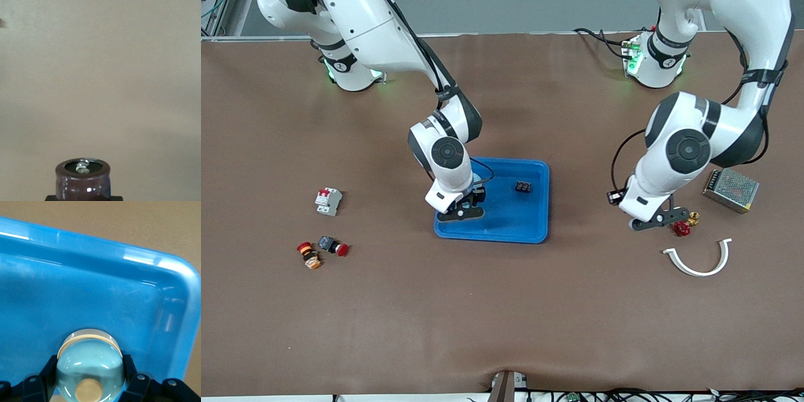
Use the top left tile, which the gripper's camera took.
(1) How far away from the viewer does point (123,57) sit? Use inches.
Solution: 12.2 inches.
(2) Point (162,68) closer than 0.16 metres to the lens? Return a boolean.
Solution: False
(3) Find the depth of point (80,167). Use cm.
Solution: 14.8 centimetres.
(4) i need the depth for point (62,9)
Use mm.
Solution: 304 millimetres.
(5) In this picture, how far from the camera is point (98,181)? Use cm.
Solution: 13.5 centimetres.
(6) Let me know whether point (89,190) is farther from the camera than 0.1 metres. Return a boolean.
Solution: True
